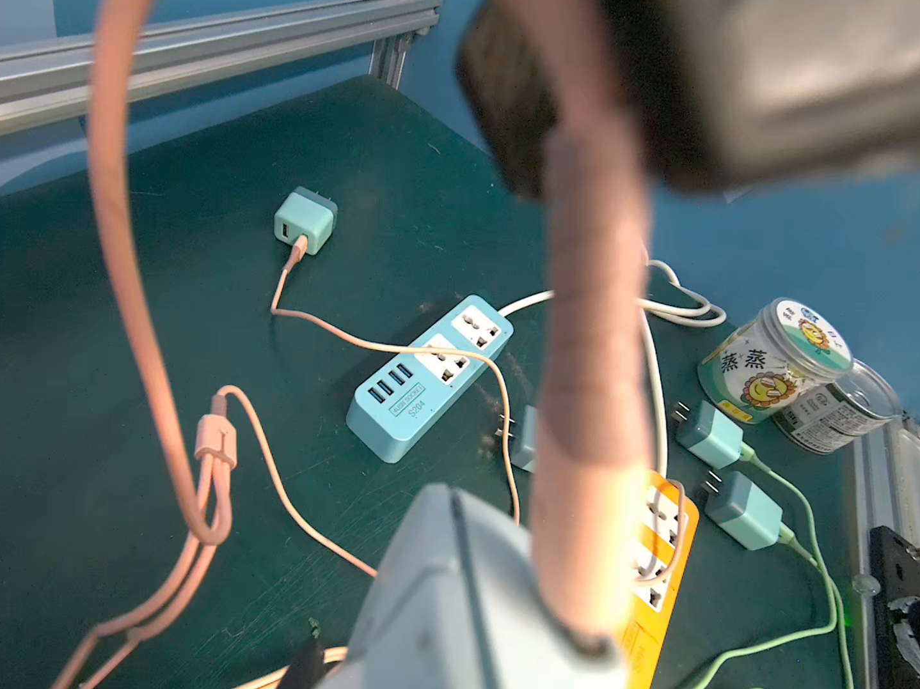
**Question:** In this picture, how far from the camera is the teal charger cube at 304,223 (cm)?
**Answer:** 35.4 cm

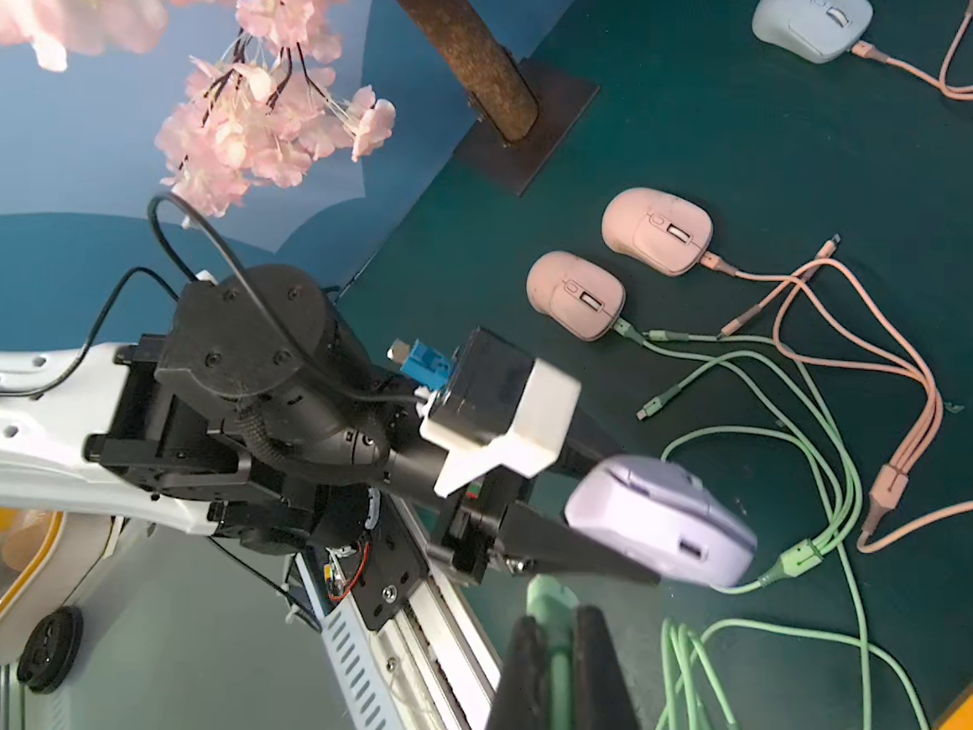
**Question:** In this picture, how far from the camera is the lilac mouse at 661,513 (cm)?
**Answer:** 20.3 cm

